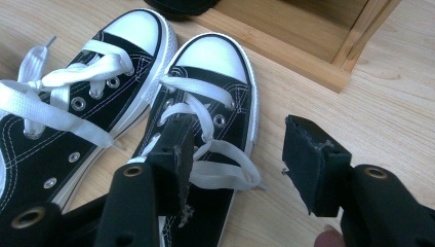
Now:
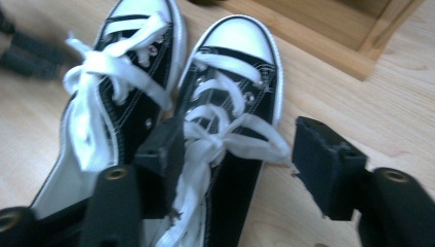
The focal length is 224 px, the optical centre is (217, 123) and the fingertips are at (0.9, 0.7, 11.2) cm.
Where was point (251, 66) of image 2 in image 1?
[223, 87]
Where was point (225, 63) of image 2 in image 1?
[193, 85]
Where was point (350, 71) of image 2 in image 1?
[326, 83]
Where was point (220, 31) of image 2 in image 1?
[192, 50]
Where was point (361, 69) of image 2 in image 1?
[337, 81]
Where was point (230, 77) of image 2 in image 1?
[199, 100]
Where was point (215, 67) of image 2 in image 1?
[184, 90]
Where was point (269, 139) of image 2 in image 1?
[241, 164]
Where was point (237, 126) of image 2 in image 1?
[205, 151]
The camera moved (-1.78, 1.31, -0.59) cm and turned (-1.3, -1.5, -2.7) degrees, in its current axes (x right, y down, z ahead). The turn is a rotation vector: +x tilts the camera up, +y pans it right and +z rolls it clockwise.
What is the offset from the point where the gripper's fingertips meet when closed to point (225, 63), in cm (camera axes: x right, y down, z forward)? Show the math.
Same point in image 1: (193, 85)
Lens distortion: small
With the camera's turn undone = (193, 85) rotated by (1.3, 1.5, 2.7) degrees = (201, 79)
Parallax in x = 201 − 225 = -24 px
Pixels from centre = 201 − 217 = -16 px
Depth = (focal length × move right − pixels from centre × move ahead) / parallax = (224 × (-1.78) − (-16) × (-0.59)) / (-24) = (-398.72 − 9.44) / (-24) = -408.16 / (-24) = 17.0 cm
Right of the camera = (x − centre x) × depth / focal length = (225 − 217) × 17.0 / 224 = 0.6 cm
Down from the camera = (y − centre y) × depth / focal length = (63 − 123) × 17.0 / 224 = -4.6 cm
Offset = (right, down, depth) − fingertips = (0.6, -4.6, 17.0) − (0.9, 0.7, 11.2) = (-0.3, -5.3, 5.8) cm
Would the fingertips close on that exact spot? no
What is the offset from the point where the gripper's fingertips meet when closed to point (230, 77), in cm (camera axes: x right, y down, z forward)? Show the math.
Same point in image 1: (199, 100)
Lens distortion: small
With the camera's turn undone = (199, 100) rotated by (1.3, 1.5, 2.7) degrees = (206, 94)
Parallax in x = 206 − 230 = -24 px
Pixels from centre = 206 − 217 = -11 px
Depth = (focal length × move right − pixels from centre × move ahead) / parallax = (224 × (-1.78) − (-11) × (-0.59)) / (-24) = (-398.72 − 6.49) / (-24) = -405.21 / (-24) = 16.9 cm
Right of the camera = (x − centre x) × depth / focal length = (230 − 217) × 16.9 / 224 = 1.0 cm
Down from the camera = (y − centre y) × depth / focal length = (77 − 123) × 16.9 / 224 = -3.5 cm
Offset = (right, down, depth) − fingertips = (1.0, -3.5, 16.9) − (0.9, 0.7, 11.2) = (0.1, -4.2, 5.7) cm
Would the fingertips close on that exact spot? no
